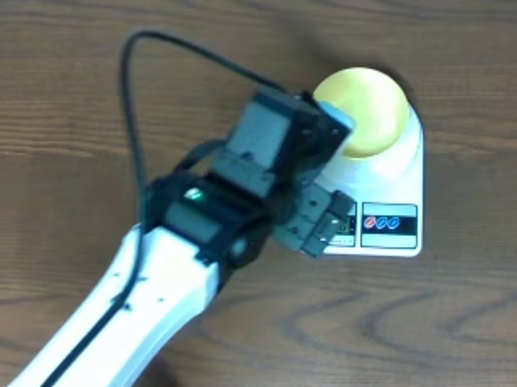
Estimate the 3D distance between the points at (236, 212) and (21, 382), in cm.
17.4
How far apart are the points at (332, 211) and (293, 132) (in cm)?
15.3
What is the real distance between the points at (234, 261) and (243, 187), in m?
0.065
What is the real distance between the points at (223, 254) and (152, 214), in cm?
5.6
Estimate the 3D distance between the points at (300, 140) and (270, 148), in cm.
3.3
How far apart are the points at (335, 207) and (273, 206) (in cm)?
11.9
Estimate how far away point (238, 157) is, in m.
0.574
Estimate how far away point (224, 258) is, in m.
0.516
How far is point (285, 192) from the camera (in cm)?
64.5
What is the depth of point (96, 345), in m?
0.456
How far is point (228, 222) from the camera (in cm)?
52.2
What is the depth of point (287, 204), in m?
0.646
